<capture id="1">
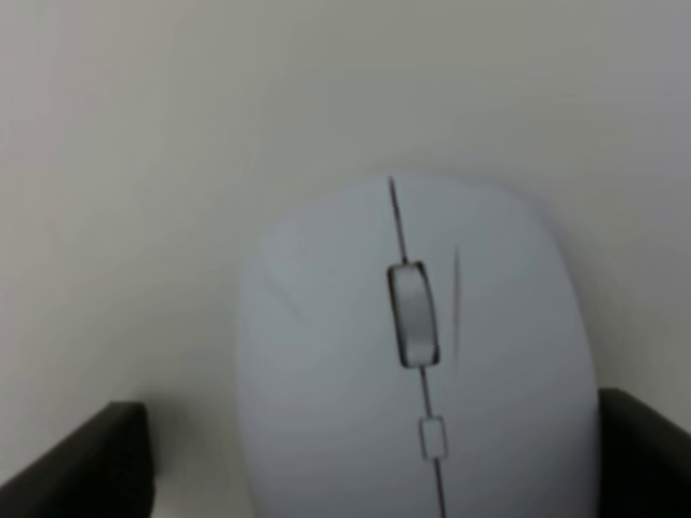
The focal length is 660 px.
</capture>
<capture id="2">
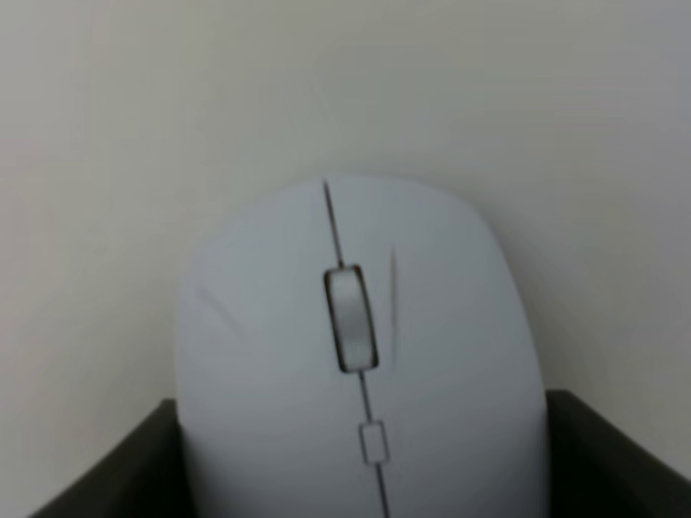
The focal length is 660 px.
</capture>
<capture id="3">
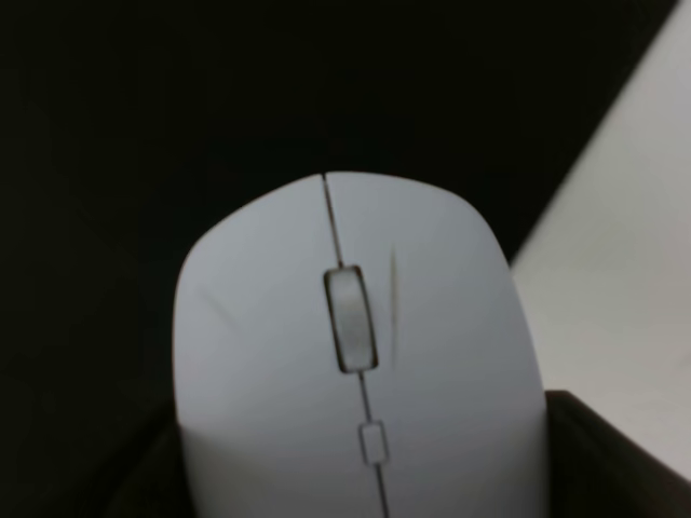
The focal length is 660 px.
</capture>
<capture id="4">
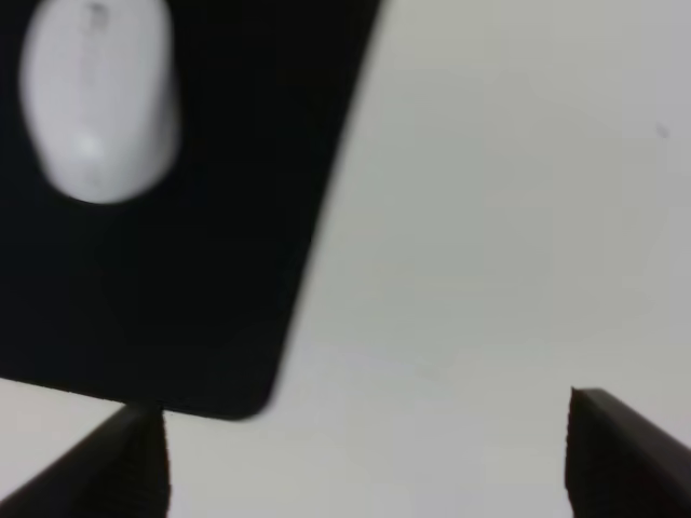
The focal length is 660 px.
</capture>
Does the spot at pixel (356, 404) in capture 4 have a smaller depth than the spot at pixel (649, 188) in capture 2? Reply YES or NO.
NO
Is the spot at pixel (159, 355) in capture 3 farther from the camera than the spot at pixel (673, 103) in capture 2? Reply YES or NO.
YES
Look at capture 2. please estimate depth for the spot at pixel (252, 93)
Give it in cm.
11.8 cm
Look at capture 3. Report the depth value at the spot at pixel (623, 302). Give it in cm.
23.7 cm
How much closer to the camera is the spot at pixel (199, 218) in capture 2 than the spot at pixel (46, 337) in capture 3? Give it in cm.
10.5 cm
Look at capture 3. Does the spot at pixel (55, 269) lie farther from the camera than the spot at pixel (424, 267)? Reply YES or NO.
YES
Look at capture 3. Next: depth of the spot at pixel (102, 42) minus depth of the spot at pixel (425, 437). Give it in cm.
10.7 cm
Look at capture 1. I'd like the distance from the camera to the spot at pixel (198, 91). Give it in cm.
11.2 cm
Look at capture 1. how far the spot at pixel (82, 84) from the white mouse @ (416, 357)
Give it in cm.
7.1 cm
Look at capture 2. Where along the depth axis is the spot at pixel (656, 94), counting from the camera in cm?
12.7 cm
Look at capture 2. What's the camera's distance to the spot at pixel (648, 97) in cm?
12.7 cm
